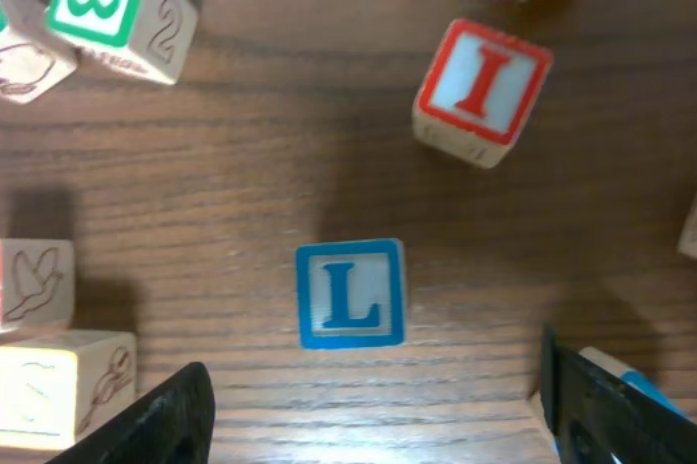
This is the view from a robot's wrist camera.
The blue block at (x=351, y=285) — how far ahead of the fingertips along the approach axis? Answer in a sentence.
The forward distance from the fingertips along the approach axis to the blue block at (x=351, y=285) is 3.3 centimetres.
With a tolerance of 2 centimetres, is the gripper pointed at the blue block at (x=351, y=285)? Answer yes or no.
Yes.
